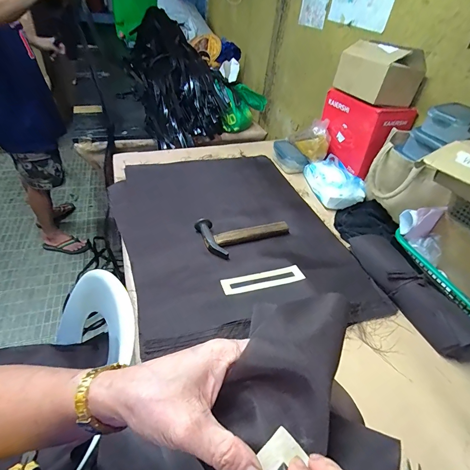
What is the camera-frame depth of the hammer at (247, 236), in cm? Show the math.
Edges: (195, 228), (289, 232)
Real size across the line of sight ~ 21.8 cm
Size in pixels = sqrt((289 - 195)**2 + (232 - 228)**2) = 94 px
Focal length ~ 290 px
Distance from the camera = focal length * real size / size in pixels = 290 * 21.8 / 94 = 67.3 cm
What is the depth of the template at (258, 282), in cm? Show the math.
Edges: (222, 288), (302, 272)
Real size across the line of sight ~ 15.7 cm
Size in pixels = sqrt((302 - 222)**2 + (288 - 272)**2) = 82 px
Distance from the camera = focal length * real size / size in pixels = 290 * 15.7 / 82 = 55.5 cm
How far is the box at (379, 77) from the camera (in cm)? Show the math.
Edges: (335, 73), (425, 73)
Real size across the line of sight ~ 24.7 cm
Size in pixels = 425 - 335 = 90 px
Distance from the camera = focal length * real size / size in pixels = 290 * 24.7 / 90 = 79.6 cm
